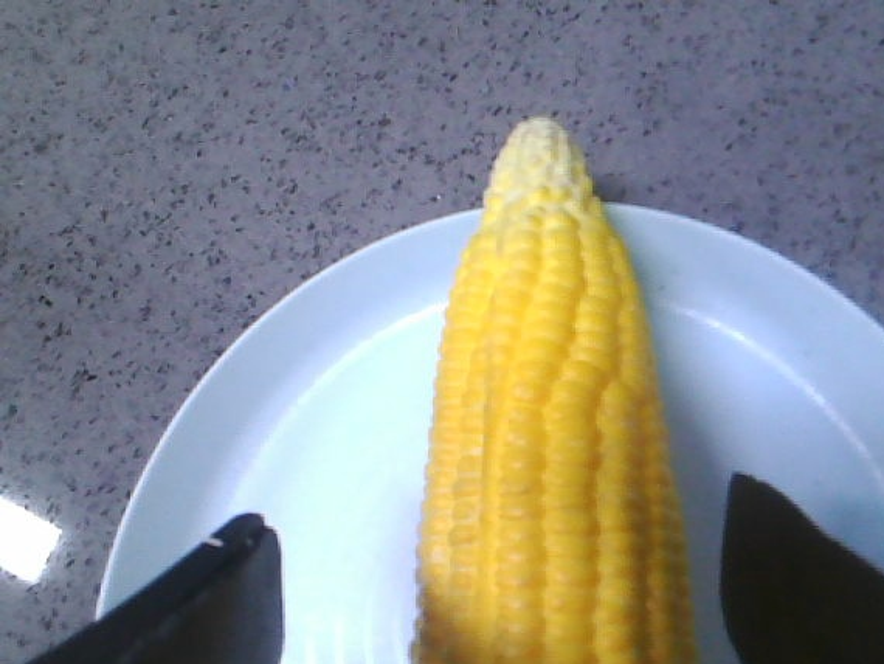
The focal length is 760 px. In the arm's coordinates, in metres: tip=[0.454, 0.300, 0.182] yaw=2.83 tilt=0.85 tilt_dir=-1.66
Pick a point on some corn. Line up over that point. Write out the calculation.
Corn: pixel (552, 639)
Spot straight below the gripper: (526, 575)
Offset right in the image ≈ 0.004 m
Offset up in the image ≈ -0.010 m
Image right, in the arm's axes = (cos(yaw), sin(yaw)) = (cos(2.83), sin(2.83)) = (-0.952, 0.307)
Image up, in the arm's axes = (-sin(yaw), cos(yaw)) = (-0.307, -0.952)
Move = offset right * image right + offset up * image up = 0.004 * (-0.952, 0.307) + (-0.010) * (-0.307, -0.952) = (-0.001, 0.011) m
Target = tip + move = (0.454, 0.300) + (-0.001, 0.011) = (0.453, 0.311) m
Length of the move = sqrt((-0.001)^2 + 0.011^2) = 0.011 m
Already lined up (within 0.02 m)? 0.011 < 0.02, so yes
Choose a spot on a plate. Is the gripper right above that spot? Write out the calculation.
Plate: pixel (791, 391)
Spot straight below the gripper: (526, 575)
Offset right in the image ≈ 0.052 m
Offset up in the image ≈ 0.042 m
Image right, in the arm's axes = (cos(yaw), sin(yaw)) = (cos(2.83), sin(2.83)) = (-0.952, 0.307)
Image up, in the arm's axes = (-sin(yaw), cos(yaw)) = (-0.307, -0.952)
Move = offset right * image right + offset up * image up = 0.052 * (-0.952, 0.307) + 0.042 * (-0.307, -0.952) = (-0.062, -0.024) m
Target = tip + move = (0.454, 0.300) + (-0.062, -0.024) = (0.392, 0.276) m
Length of the move = sqrt((-0.062)^2 + (-0.024)^2) = 0.066 m
Lined up (within 0.02 m)? 0.066 >= 0.02, so no
